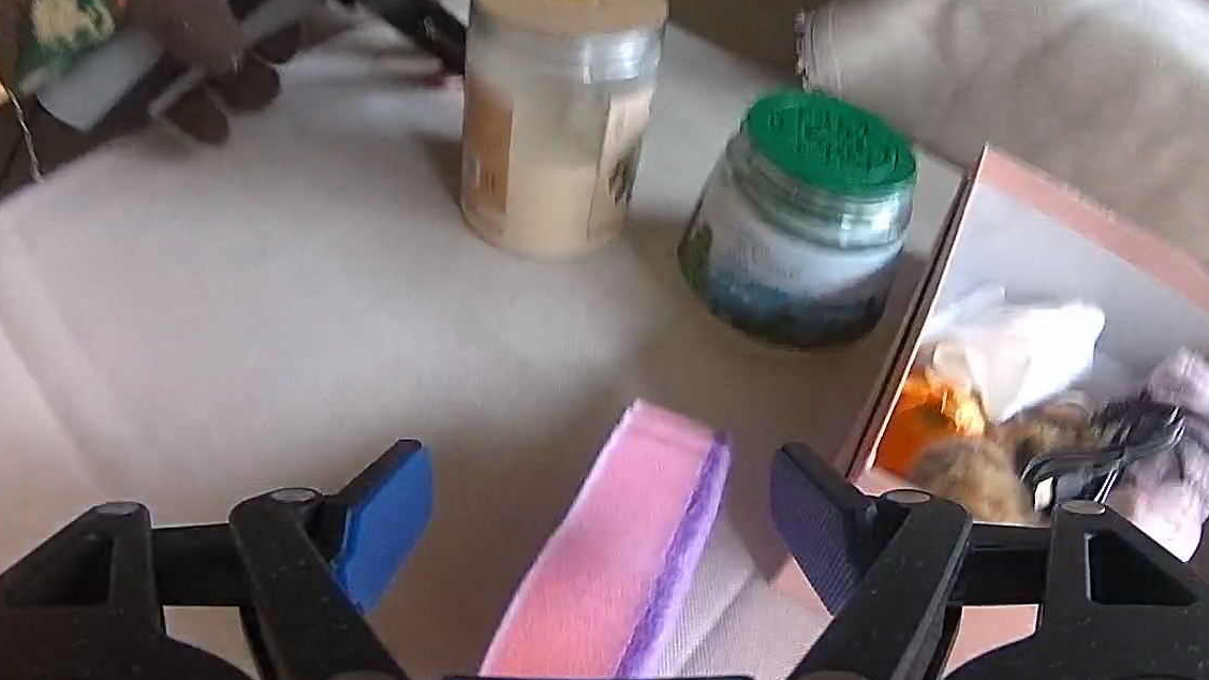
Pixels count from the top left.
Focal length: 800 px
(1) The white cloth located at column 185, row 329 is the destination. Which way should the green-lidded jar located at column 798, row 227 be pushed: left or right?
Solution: Left.
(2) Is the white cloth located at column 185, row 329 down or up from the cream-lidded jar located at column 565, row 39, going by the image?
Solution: Down.
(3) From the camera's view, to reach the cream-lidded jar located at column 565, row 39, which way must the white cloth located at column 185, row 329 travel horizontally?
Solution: Right.
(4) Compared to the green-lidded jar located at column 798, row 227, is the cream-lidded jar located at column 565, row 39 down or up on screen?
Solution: Up.
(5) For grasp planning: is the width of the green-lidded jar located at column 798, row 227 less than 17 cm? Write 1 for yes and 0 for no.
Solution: 1
